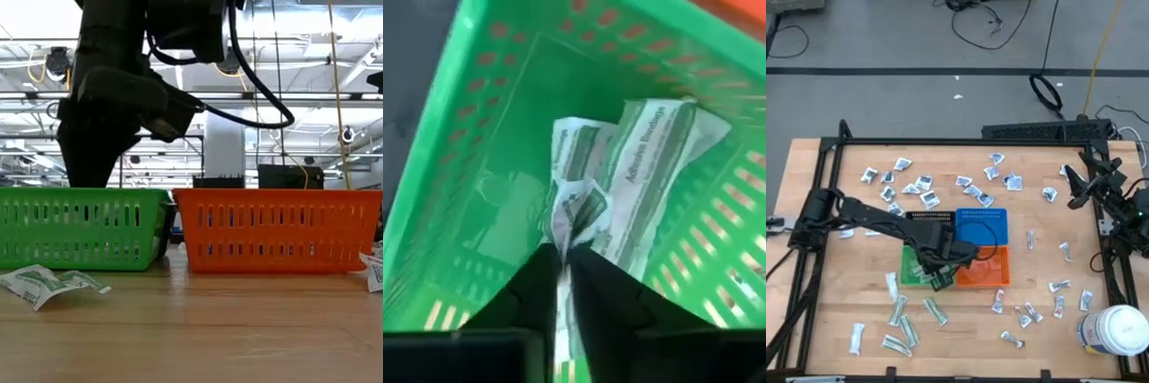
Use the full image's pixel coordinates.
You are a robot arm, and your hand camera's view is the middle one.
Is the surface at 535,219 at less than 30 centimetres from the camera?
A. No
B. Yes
B
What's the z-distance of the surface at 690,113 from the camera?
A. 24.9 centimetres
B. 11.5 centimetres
B
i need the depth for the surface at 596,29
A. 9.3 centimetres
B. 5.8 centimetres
A
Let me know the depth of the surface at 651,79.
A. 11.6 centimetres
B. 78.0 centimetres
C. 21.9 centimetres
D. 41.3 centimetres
A
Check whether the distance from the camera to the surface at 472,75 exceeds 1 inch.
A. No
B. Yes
B
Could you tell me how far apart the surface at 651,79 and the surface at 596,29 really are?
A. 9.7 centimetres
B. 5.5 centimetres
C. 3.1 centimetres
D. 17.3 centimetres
C
